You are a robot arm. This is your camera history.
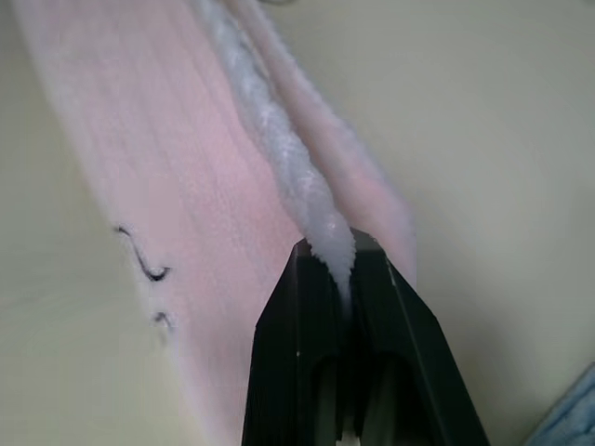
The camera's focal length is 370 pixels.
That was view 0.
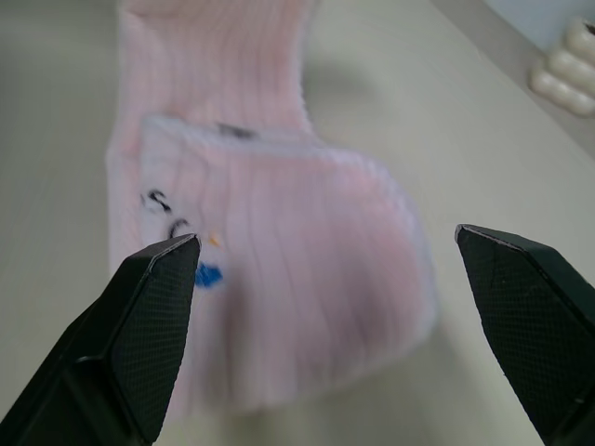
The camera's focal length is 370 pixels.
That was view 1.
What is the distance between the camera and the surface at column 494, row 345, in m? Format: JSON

{"value_m": 0.085}

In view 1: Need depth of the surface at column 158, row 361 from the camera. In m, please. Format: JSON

{"value_m": 0.073}

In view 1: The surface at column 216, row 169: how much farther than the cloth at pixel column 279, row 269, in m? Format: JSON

{"value_m": 0.029}

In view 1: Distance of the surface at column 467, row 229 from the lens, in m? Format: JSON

{"value_m": 0.098}

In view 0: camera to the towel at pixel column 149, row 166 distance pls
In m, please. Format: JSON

{"value_m": 0.147}

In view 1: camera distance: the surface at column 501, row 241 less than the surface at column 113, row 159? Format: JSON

{"value": true}

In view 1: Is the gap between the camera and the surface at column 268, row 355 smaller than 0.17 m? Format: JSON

{"value": true}

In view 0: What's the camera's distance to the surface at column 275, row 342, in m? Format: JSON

{"value_m": 0.061}

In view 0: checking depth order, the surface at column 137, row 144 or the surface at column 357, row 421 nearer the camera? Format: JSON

{"value": "surface at column 357, row 421"}

